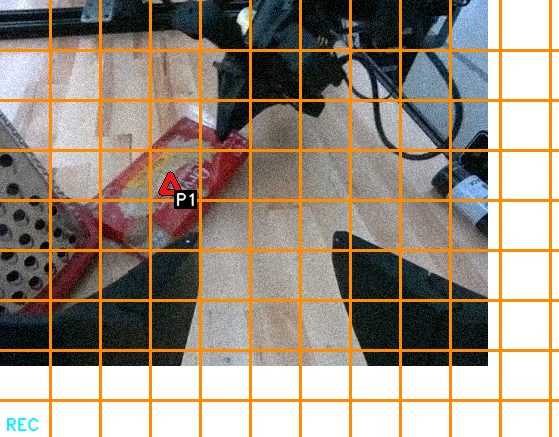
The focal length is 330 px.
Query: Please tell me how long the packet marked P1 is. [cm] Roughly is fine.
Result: 14
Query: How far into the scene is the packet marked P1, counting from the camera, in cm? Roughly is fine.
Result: 31
